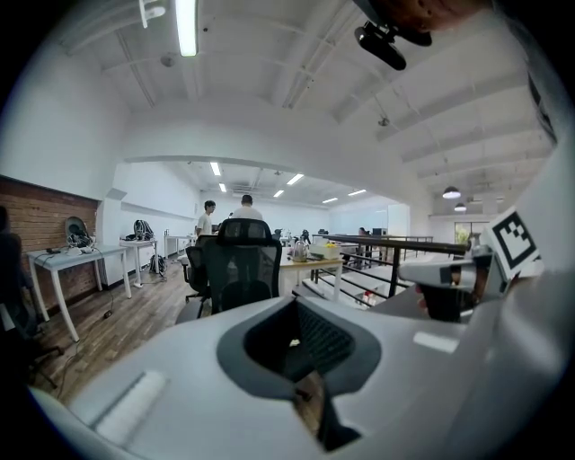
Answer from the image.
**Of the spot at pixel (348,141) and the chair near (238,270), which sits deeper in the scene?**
The spot at pixel (348,141) is more distant.

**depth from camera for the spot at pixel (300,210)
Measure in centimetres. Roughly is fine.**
586 centimetres from the camera.

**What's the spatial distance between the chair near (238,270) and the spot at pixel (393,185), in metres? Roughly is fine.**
~4.72 metres

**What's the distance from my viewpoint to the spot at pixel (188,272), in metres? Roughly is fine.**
About 1.48 metres.

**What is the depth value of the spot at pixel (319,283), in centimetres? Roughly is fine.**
It's about 238 centimetres away.

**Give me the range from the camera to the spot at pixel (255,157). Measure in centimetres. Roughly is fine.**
It's about 198 centimetres away.

